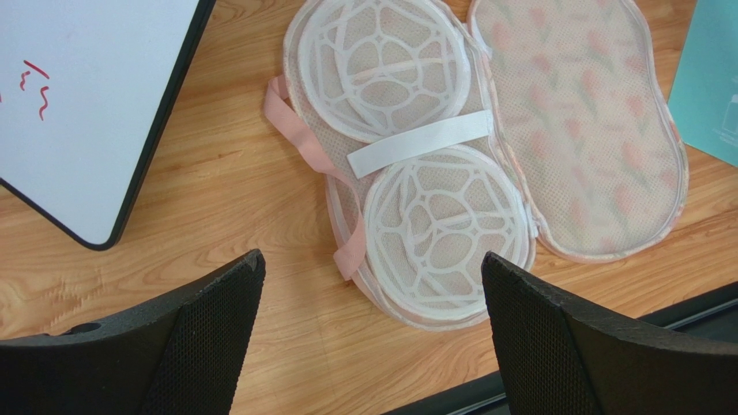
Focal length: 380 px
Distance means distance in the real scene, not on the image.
Q1. I'd like to know the distance between point (405, 312) and point (504, 239).
A1. 11.5 cm

Q2. What's the z-distance of point (504, 239) from the camera?
A2. 33.8 cm

Q3. How far is point (258, 56) from where the picture was taken?
A3. 33.7 cm

